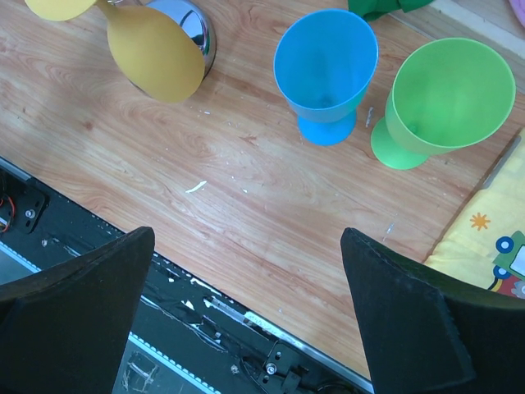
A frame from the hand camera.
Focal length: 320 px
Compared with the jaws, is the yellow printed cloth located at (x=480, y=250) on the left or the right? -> The yellow printed cloth located at (x=480, y=250)? right.
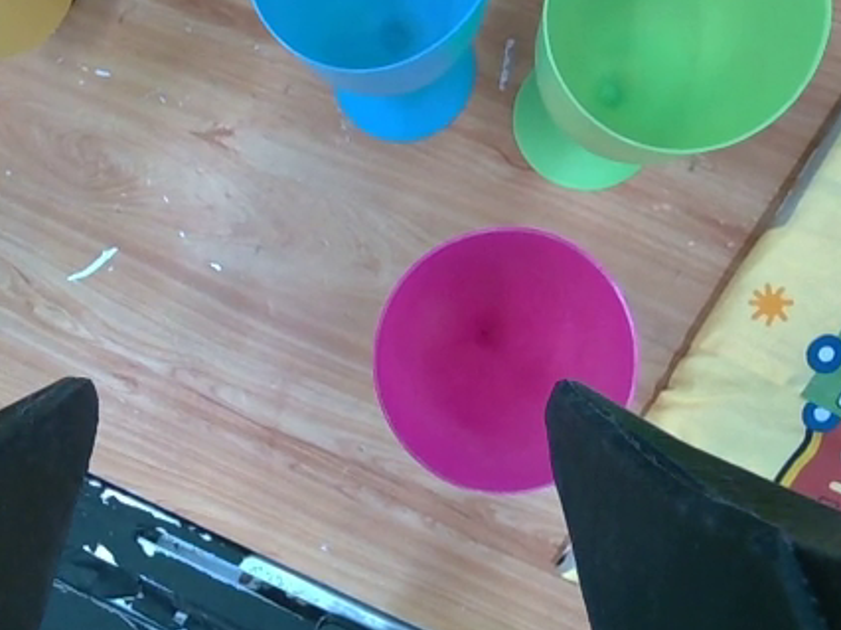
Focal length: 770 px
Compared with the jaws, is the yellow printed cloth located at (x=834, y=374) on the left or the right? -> The yellow printed cloth located at (x=834, y=374)? right.
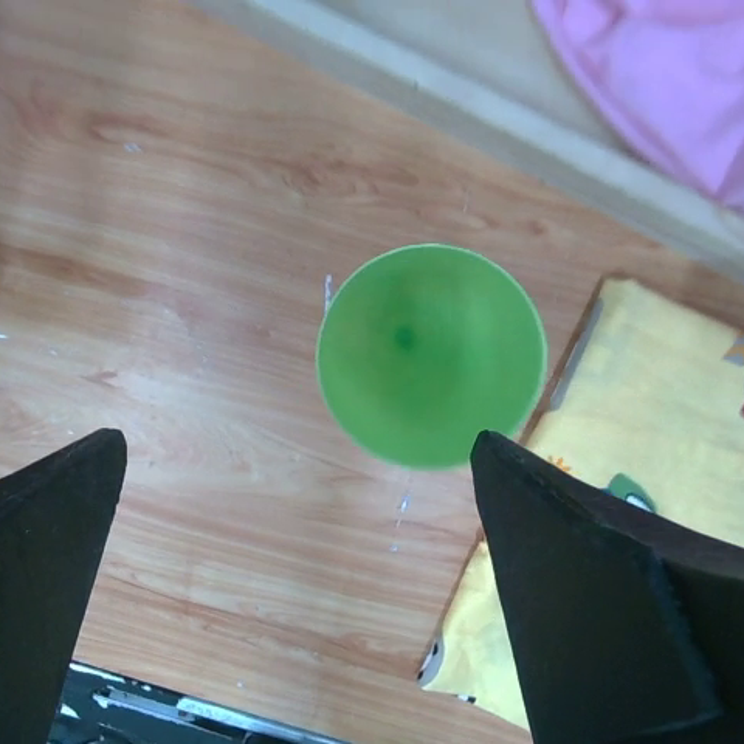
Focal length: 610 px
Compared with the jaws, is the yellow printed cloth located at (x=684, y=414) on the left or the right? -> The yellow printed cloth located at (x=684, y=414)? right.
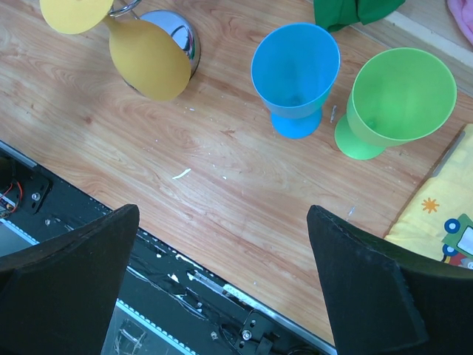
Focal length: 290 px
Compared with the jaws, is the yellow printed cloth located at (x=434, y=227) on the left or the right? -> The yellow printed cloth located at (x=434, y=227)? right.
